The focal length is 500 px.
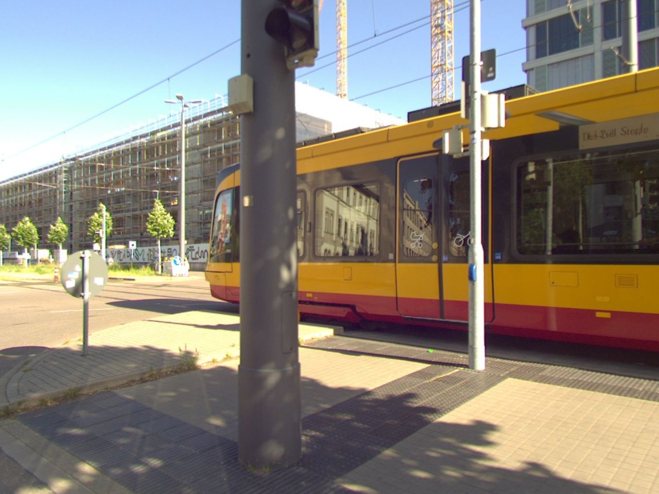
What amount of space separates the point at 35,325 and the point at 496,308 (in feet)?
29.9

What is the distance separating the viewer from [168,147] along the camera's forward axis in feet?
240

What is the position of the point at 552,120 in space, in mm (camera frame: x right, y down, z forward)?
(2693, -1487, 6136)

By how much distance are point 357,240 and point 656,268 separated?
4.11 metres

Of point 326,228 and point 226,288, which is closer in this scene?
point 326,228

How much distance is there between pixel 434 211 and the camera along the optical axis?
727cm

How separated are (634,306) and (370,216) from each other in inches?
164

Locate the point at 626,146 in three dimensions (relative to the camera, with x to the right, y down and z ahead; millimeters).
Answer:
(3297, -1081, 5679)

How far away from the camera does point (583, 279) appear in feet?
19.3

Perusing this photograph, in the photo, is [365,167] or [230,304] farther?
[230,304]

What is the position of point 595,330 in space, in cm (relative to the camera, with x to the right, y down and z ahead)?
(302, 92, 582)

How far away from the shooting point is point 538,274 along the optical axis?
6229 mm

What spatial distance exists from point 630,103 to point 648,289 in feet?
6.53

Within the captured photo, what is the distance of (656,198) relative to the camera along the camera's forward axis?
5.40m

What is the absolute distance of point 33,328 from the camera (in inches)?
384

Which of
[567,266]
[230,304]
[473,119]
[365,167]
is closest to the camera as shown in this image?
[473,119]

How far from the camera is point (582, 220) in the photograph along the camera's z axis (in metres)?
6.06

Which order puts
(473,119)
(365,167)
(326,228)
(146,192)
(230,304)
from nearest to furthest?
(473,119), (365,167), (326,228), (230,304), (146,192)

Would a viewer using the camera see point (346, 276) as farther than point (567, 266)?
Yes

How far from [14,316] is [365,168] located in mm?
9437

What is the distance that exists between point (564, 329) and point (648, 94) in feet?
8.84

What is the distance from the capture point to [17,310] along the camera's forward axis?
13.4 metres

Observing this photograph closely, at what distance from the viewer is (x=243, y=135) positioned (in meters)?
3.32
